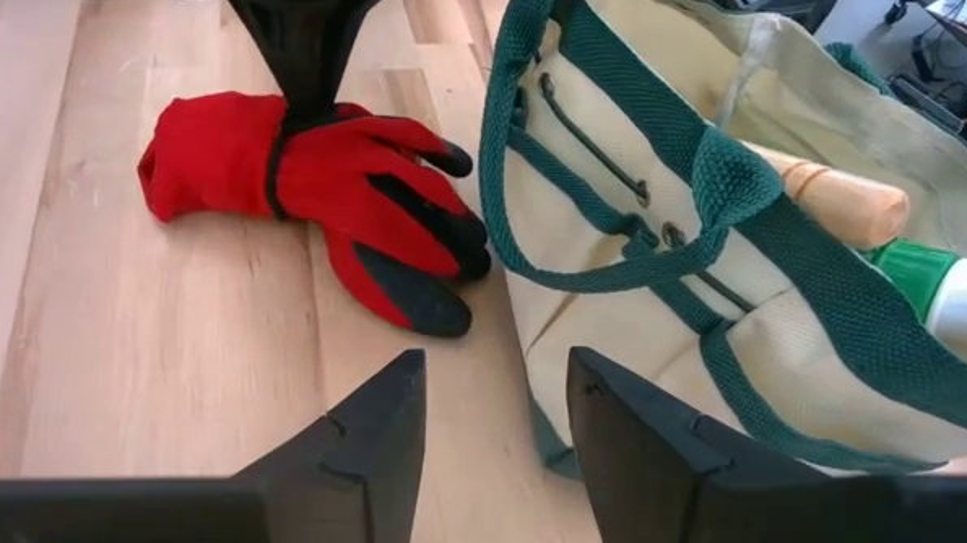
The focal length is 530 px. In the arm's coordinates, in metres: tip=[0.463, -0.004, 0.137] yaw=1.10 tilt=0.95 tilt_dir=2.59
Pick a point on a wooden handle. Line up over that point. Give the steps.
Wooden handle: pixel (828, 189)
Going straight down, the gripper lands at: (433, 505)
Error right in the picture ≈ 0.089 m
Error up in the picture ≈ 0.052 m
Picture right, in the arm's axes = (cos(yaw), sin(yaw)) = (cos(1.10), sin(1.10)) = (0.454, 0.891)
Picture up, in the arm's axes = (-sin(yaw), cos(yaw)) = (-0.891, 0.454)
Move = error right * picture right + error up * picture up = 0.089 * (0.454, 0.891) + 0.052 * (-0.891, 0.454) = (-0.006, 0.103) m
New position = tip + move = (0.463, -0.004) + (-0.006, 0.103) = (0.457, 0.099) m
Distance to move = sqrt((-0.006)^2 + 0.103^2) = 0.103 m
Already lined up (within 0.02 m)? 0.103 >= 0.02, so no
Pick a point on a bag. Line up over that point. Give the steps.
Bag: pixel (649, 163)
Going straight down, the gripper lands at: (433, 505)
Error right in the picture ≈ 0.055 m
Error up in the picture ≈ 0.081 m
Picture right, in the arm's axes = (cos(yaw), sin(yaw)) = (cos(1.10), sin(1.10)) = (0.454, 0.891)
Picture up, in the arm's axes = (-sin(yaw), cos(yaw)) = (-0.891, 0.454)
Move = error right * picture right + error up * picture up = 0.055 * (0.454, 0.891) + 0.081 * (-0.891, 0.454) = (-0.047, 0.086) m
New position = tip + move = (0.463, -0.004) + (-0.047, 0.086) = (0.416, 0.082) m
Distance to move = sqrt((-0.047)^2 + 0.086^2) = 0.098 m
Already lined up (within 0.02 m)? 0.098 >= 0.02, so no
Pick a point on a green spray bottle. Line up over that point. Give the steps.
Green spray bottle: pixel (928, 288)
Going straight down, the gripper lands at: (433, 505)
Error right in the picture ≈ 0.128 m
Error up in the picture ≈ 0.037 m
Picture right, in the arm's axes = (cos(yaw), sin(yaw)) = (cos(1.10), sin(1.10)) = (0.454, 0.891)
Picture up, in the arm's axes = (-sin(yaw), cos(yaw)) = (-0.891, 0.454)
Move = error right * picture right + error up * picture up = 0.128 * (0.454, 0.891) + 0.037 * (-0.891, 0.454) = (0.025, 0.131) m
New position = tip + move = (0.463, -0.004) + (0.025, 0.131) = (0.488, 0.127) m
Distance to move = sqrt(0.025^2 + 0.131^2) = 0.133 m
Already lined up (within 0.02 m)? 0.133 >= 0.02, so no
